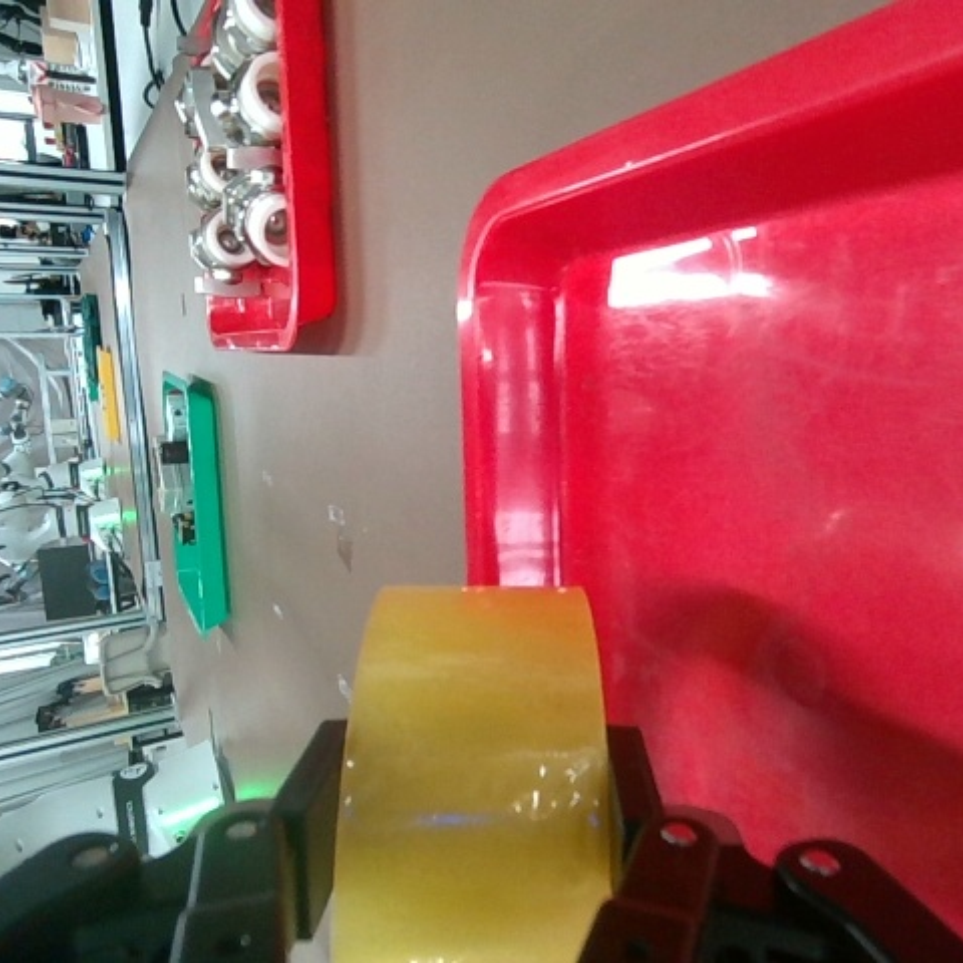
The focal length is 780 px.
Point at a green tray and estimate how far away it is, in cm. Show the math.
Position in the image: (203, 456)
Endpoints: (188, 382), (207, 630)
Size in pixels = √((207 - 188)² + (630 - 382)²) = 249 px
Real size ≈ 31.7 cm
Distance from the camera = focal length · real size / size in pixels = 780 · 31.7 / 249 = 99.3 cm
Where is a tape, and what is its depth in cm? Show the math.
Position in the image: (476, 811)
Endpoints: (344, 775), (606, 775)
Size in pixels = 606 - 344 = 262 px
Real size ≈ 4.5 cm
Distance from the camera = focal length · real size / size in pixels = 780 · 4.5 / 262 = 13.4 cm
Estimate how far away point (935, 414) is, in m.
0.159
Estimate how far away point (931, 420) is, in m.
0.160
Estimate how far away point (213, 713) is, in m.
1.238
